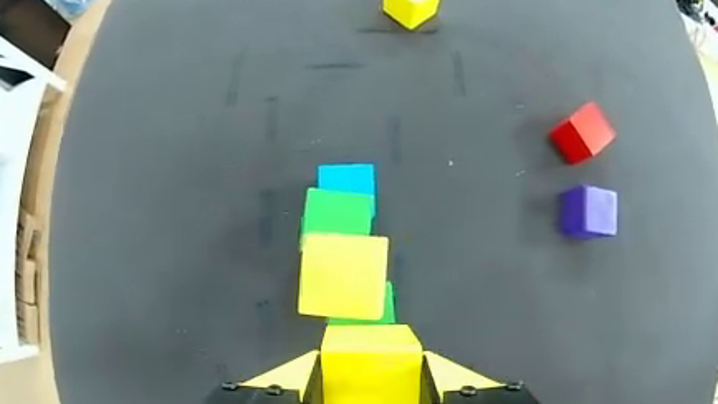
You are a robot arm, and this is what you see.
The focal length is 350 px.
(1) Before I do anything, I need to know how wide the small yellow cube at pixel (344, 267) is. (Unit: cm) Tell me briefly.
Solution: Maybe 3.2 centimetres.
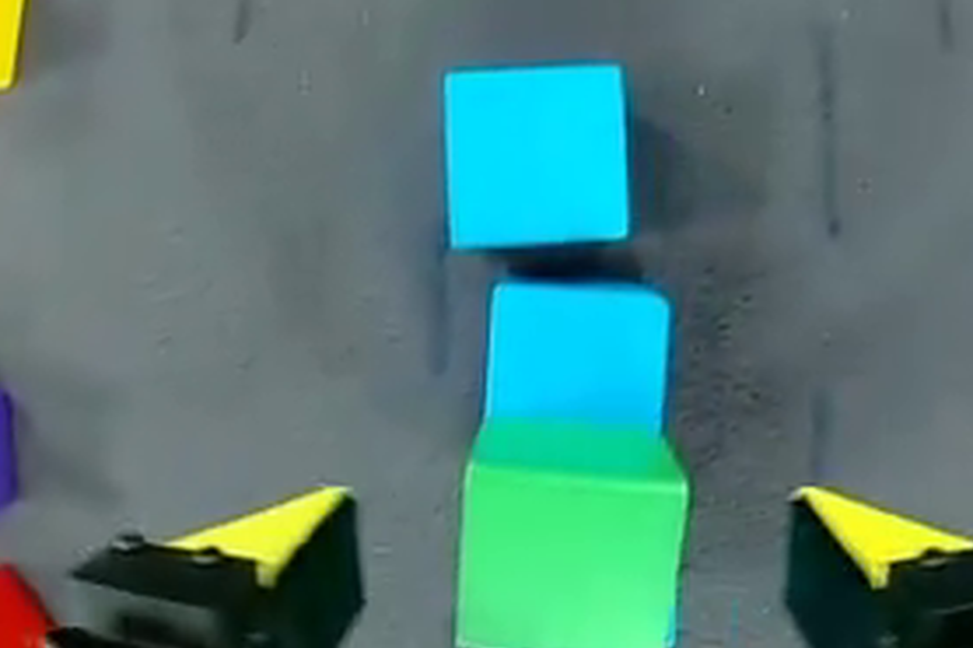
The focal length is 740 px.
(2) Before I do anything, I need to know how wide the blue cube at pixel (533, 138) is. (Unit: cm) Tell me briefly.
Solution: Maybe 2.9 centimetres.
